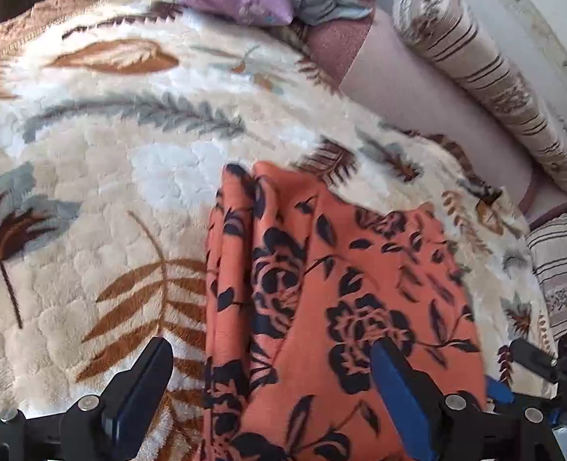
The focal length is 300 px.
* **the spot at pixel <361, 161> distance from viewpoint (centimetres):** 38.4
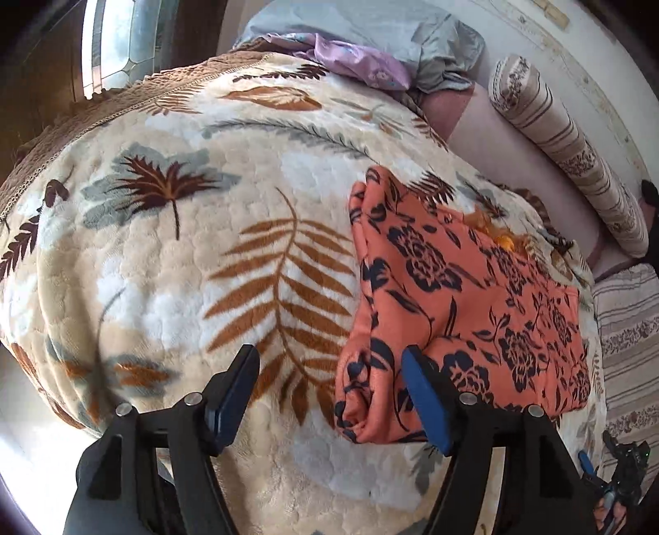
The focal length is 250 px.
* **the spot at pixel <305, 132> distance from viewpoint (centimetres):** 29.2
